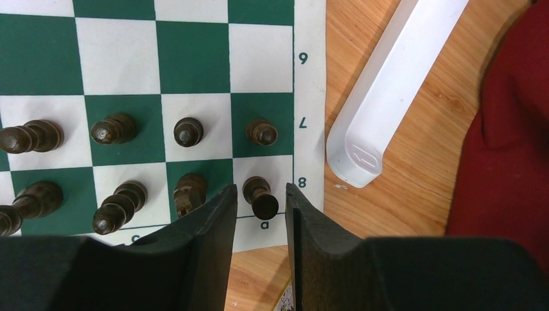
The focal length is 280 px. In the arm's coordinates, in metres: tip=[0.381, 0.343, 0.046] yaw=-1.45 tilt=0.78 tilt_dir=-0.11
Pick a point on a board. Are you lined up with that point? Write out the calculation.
Board: pixel (160, 61)
Spot straight below the gripper: (260, 190)
Offset right in the picture ≈ -0.051 m
Offset up in the picture ≈ 0.068 m
Picture right, in the arm's axes = (cos(yaw), sin(yaw)) = (cos(-1.45), sin(-1.45)) = (0.121, -0.993)
Picture up, in the arm's axes = (-sin(yaw), cos(yaw)) = (0.993, 0.121)
Move = offset right * picture right + offset up * picture up = -0.051 * (0.121, -0.993) + 0.068 * (0.993, 0.121) = (0.061, 0.059) m
Goal = tip + move = (0.381, 0.343) + (0.061, 0.059) = (0.442, 0.402) m
Length of the move = sqrt(0.061^2 + 0.059^2) = 0.085 m
Lined up (within 0.02 m)? 0.085 >= 0.02, so no
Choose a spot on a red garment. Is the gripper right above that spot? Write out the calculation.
Red garment: pixel (500, 204)
Spot straight below the gripper: (260, 190)
Offset right in the picture ≈ 0.156 m
Offset up in the picture ≈ -0.016 m
Picture right, in the arm's axes = (cos(yaw), sin(yaw)) = (cos(-1.45), sin(-1.45)) = (0.121, -0.993)
Picture up, in the arm's axes = (-sin(yaw), cos(yaw)) = (0.993, 0.121)
Move = offset right * picture right + offset up * picture up = 0.156 * (0.121, -0.993) + (-0.016) * (0.993, 0.121) = (0.003, -0.157) m
Goal = tip + move = (0.381, 0.343) + (0.003, -0.157) = (0.384, 0.186) m
Length of the move = sqrt(0.003^2 + (-0.157)^2) = 0.157 m
Lined up (within 0.02 m)? 0.157 >= 0.02, so no
